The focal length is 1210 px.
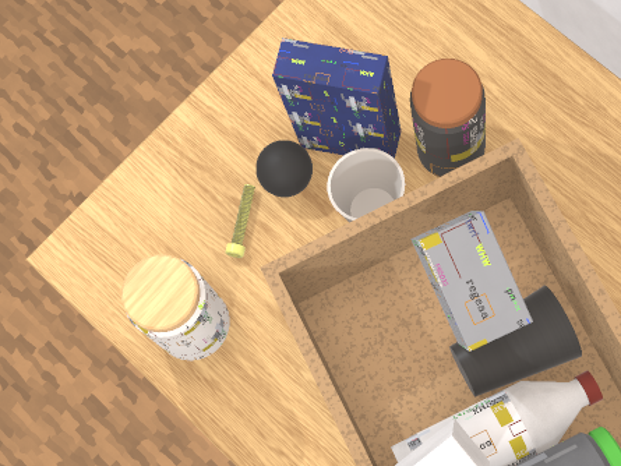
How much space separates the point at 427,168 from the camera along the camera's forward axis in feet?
3.948

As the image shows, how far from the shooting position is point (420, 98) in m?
1.084

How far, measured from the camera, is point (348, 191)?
47.06 inches

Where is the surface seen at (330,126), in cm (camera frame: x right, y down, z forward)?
(1.9, -10.2, 116.2)

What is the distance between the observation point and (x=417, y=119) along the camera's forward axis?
1.098 meters

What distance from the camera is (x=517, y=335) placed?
1083 mm

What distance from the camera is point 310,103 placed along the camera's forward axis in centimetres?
111.8

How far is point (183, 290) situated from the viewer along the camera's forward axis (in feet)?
3.524

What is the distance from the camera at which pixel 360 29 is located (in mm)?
1273

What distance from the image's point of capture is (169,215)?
1.242 metres

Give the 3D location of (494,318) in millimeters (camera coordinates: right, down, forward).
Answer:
(158, 73, 1031)
